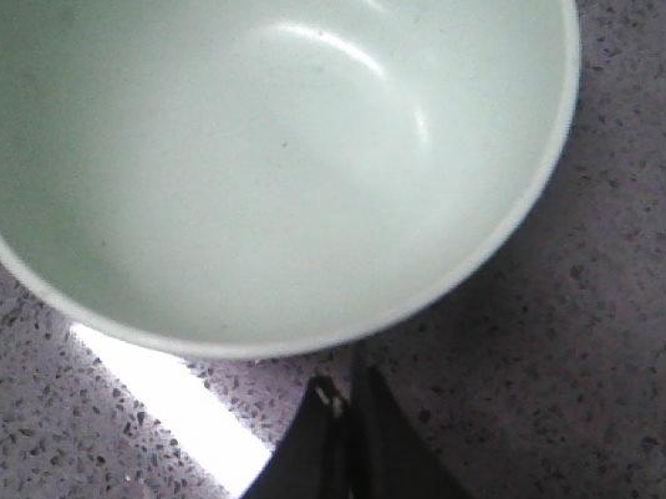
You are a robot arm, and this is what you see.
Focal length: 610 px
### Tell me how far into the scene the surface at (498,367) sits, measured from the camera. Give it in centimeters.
Maybe 15.5 centimeters.

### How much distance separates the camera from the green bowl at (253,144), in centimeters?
The green bowl at (253,144) sits about 17.7 centimeters away.

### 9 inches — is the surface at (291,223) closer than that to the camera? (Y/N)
Y.

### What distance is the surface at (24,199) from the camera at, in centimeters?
I'd estimate 13.3 centimeters.

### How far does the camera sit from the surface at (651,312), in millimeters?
It's roughly 156 millimeters from the lens.

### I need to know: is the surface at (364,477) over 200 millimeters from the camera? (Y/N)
N.

